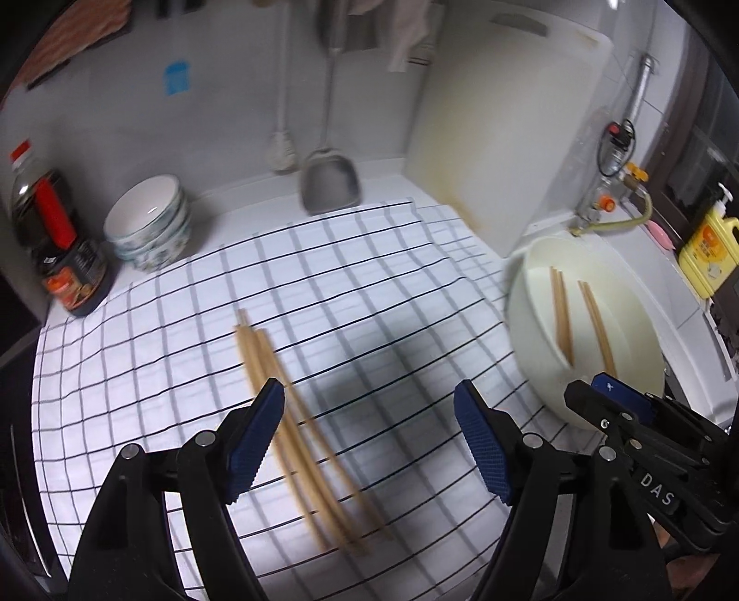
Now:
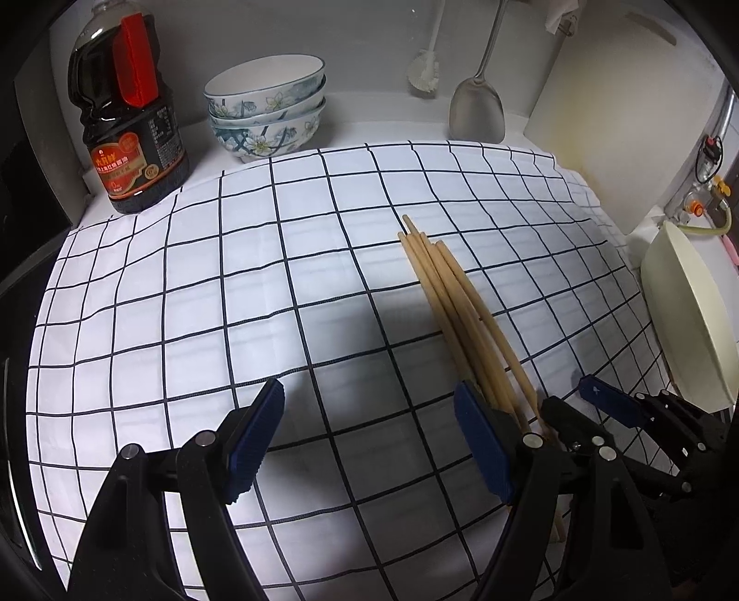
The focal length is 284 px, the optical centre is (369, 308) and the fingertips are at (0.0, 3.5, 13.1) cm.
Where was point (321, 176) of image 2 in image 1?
[189, 284]
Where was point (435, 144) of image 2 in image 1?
[277, 230]
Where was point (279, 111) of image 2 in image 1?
[151, 242]
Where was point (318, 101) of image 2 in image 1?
[180, 222]
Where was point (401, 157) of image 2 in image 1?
[248, 252]
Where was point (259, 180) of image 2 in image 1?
[150, 293]
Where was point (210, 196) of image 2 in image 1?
[123, 308]
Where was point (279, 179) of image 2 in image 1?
[162, 291]
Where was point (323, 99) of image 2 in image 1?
[187, 214]
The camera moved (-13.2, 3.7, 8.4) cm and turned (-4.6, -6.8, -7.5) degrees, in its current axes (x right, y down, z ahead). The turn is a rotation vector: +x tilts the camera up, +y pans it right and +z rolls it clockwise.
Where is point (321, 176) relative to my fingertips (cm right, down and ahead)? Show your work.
In image 1: (189, 284)
Lens distortion: too large to triangulate
Estimated depth ≈ 22.4 cm
Right of the camera ≈ -4.1 cm
Down from the camera ≈ -11.4 cm
From the fingertips = (right, down, depth) − fingertips = (-4.1, -11.4, 22.4) − (0.0, 3.5, 13.1) = (-4.1, -14.9, 9.3) cm
Between the fingers? no
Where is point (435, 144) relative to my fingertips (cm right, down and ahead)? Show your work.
In image 1: (277, 230)
Lens distortion: too large to triangulate
Estimated depth ≈ 26.3 cm
Right of the camera ≈ 7.1 cm
Down from the camera ≈ -17.8 cm
From the fingertips = (right, down, depth) − fingertips = (7.1, -17.8, 26.3) − (0.0, 3.5, 13.1) = (7.1, -21.3, 13.2) cm
Between the fingers? no
